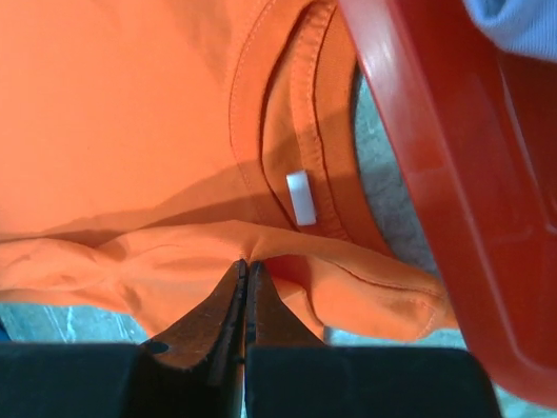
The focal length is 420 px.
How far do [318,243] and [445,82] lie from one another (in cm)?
9.1

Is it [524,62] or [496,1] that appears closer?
[496,1]

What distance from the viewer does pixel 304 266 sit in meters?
0.206

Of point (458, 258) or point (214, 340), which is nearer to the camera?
point (214, 340)

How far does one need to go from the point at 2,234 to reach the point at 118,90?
0.294 metres

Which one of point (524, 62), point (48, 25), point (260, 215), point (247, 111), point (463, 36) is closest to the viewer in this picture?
point (463, 36)

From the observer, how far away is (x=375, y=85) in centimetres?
10.3

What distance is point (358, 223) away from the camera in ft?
0.684

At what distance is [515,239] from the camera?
13.3 cm

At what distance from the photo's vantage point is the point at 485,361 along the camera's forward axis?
4.55 inches

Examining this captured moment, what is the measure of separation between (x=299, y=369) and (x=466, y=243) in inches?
3.43

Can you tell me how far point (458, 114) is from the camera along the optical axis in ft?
0.361

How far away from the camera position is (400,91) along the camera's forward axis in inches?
3.94

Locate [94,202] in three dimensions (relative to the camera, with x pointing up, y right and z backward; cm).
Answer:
(0.5, -14.8, -32.6)

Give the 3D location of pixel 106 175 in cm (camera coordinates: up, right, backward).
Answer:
(2.5, -12.7, -30.2)

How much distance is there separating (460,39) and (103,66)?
0.720 ft

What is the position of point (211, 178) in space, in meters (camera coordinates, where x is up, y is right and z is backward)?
(0.018, -0.040, -0.247)

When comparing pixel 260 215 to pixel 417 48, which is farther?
pixel 260 215

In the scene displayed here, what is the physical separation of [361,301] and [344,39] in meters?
0.121

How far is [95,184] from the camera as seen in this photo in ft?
1.035

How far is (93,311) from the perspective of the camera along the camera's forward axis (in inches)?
15.81

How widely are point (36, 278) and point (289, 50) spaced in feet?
1.092

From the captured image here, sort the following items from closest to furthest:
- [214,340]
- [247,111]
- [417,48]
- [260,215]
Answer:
[214,340] < [417,48] < [247,111] < [260,215]
